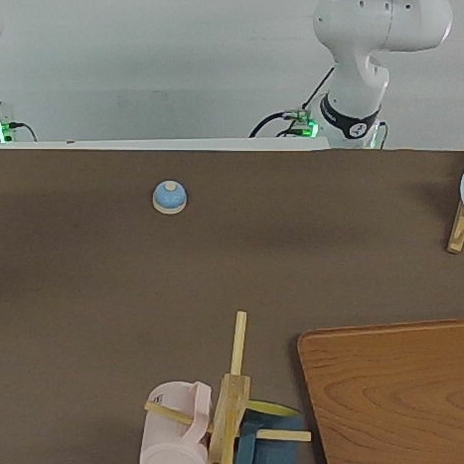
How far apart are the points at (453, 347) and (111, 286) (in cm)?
56.8
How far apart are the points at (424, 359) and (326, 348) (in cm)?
15.6
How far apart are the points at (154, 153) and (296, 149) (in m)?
0.293
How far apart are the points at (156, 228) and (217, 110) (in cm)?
94.4
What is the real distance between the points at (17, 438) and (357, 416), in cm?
50.6
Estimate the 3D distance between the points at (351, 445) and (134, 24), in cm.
128.2
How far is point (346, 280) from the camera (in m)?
1.067
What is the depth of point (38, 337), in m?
0.992
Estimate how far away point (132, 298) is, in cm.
103.9
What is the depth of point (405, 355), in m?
0.974
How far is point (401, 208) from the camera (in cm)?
116.6
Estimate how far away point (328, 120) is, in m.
1.320
